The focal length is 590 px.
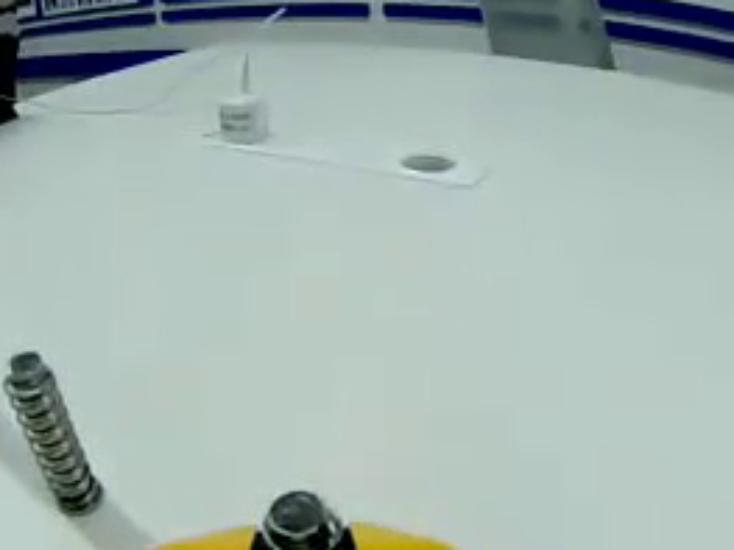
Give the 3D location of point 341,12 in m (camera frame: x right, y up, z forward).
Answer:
(-0.088, 1.092, 2.275)

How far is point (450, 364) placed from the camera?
0.236 metres

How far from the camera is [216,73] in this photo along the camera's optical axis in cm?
83.9

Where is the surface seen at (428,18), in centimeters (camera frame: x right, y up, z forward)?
(25.5, 99.1, 212.1)

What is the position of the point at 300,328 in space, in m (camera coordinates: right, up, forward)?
(-0.030, -0.024, 0.259)

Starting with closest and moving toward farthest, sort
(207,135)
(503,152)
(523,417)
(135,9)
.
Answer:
(523,417)
(503,152)
(207,135)
(135,9)

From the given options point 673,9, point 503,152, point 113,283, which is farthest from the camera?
point 673,9

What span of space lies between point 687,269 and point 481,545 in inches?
8.68

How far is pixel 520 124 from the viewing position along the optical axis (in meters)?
0.555

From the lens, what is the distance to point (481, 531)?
164 millimetres

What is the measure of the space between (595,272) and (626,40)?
6.170 ft

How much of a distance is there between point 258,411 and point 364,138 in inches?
13.67

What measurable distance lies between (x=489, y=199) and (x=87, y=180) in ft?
1.036

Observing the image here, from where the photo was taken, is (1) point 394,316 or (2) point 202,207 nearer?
(1) point 394,316

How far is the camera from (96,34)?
3.007 meters

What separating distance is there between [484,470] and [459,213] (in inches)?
8.17

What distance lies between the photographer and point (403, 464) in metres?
0.190

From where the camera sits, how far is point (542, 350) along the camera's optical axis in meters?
0.242

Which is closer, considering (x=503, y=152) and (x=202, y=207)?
(x=202, y=207)

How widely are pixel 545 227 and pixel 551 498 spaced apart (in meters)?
0.207

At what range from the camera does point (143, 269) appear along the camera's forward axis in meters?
0.305

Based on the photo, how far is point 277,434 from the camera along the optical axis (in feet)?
0.659

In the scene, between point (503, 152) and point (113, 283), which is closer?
point (113, 283)
